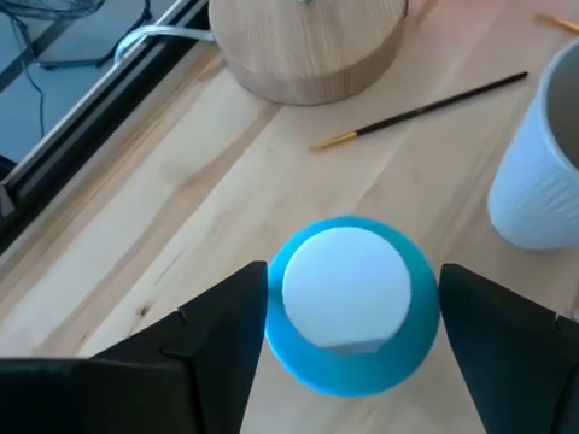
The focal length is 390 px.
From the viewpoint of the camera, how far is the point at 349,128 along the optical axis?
0.273 m

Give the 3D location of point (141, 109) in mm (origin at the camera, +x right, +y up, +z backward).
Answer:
(-112, 82, -307)

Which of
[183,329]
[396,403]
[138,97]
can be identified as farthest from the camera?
[138,97]

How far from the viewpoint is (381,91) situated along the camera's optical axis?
27.8 centimetres

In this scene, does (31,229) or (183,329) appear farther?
(31,229)

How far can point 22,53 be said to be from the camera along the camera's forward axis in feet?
5.221

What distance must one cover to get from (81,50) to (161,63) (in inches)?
59.03

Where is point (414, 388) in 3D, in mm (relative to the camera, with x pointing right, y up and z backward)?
(71, -98, -216)

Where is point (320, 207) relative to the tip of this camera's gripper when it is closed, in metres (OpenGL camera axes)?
(0.002, 0.026, -0.150)

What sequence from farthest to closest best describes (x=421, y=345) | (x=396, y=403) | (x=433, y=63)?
(x=433, y=63), (x=396, y=403), (x=421, y=345)

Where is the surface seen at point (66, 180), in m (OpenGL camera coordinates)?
(-0.162, 0.027, -0.297)

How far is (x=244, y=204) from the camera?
0.881 ft

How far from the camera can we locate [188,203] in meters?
0.276

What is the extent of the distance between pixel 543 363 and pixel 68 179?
316 millimetres

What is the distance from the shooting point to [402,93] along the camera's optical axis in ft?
0.900

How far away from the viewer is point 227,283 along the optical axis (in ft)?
0.301

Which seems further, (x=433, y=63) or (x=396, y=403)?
(x=433, y=63)

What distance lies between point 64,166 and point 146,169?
5.9 centimetres

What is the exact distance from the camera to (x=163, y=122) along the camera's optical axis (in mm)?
300

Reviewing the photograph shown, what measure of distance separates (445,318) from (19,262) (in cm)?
29.3

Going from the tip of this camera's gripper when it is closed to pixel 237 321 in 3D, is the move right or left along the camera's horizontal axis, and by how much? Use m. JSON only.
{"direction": "left", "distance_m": 0.029}

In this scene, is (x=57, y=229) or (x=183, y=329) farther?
(x=57, y=229)

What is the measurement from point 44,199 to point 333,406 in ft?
0.801

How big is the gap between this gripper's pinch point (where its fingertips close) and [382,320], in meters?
0.031

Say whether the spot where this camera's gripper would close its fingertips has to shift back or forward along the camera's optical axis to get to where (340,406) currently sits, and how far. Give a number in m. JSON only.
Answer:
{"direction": "forward", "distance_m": 0.111}

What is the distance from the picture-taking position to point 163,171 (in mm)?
287

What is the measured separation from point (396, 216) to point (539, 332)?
188 mm
